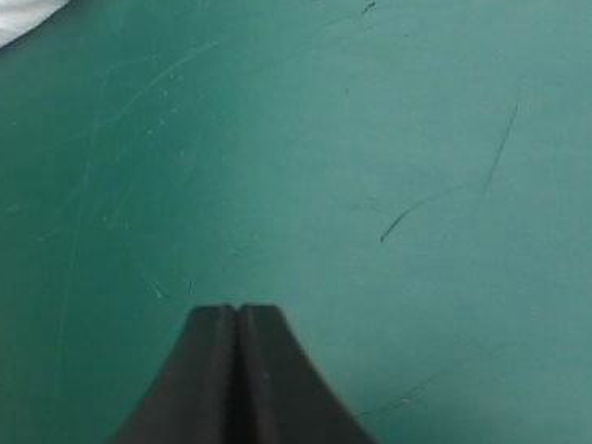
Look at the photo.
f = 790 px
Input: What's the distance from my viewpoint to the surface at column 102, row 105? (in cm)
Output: I'd say 28.7 cm.
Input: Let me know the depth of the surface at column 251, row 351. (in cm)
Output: Roughly 10.3 cm.
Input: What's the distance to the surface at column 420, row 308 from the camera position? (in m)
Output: That's 0.256 m.
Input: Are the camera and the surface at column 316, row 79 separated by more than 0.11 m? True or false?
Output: true
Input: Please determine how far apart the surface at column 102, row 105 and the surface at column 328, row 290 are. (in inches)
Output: Roughly 4.2 in.
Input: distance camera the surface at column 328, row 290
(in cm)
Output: I'd estimate 26.0 cm.
